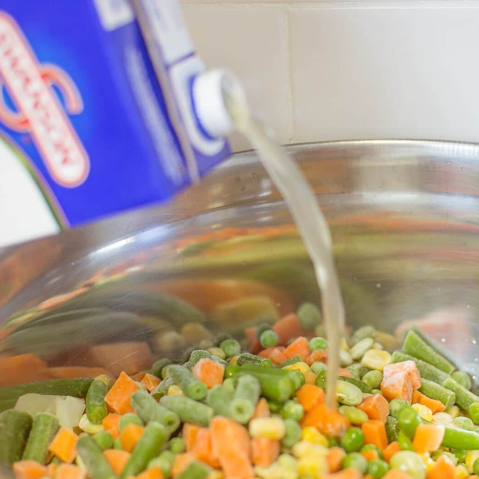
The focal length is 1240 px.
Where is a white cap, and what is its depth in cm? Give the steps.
Location: (217, 101)
Edges: (217, 69), (217, 137)
Size in pixels = 137 - 69 = 68 px
Physical size ≈ 2.4 cm
Depth = focal length · physical size / size in pixels = 1240 · 2.4 / 68 = 43.8 cm
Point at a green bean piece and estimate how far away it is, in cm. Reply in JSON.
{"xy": [94, 462], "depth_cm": 52.6}
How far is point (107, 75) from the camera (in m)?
0.437
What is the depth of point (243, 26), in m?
0.603
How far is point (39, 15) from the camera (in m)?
0.439
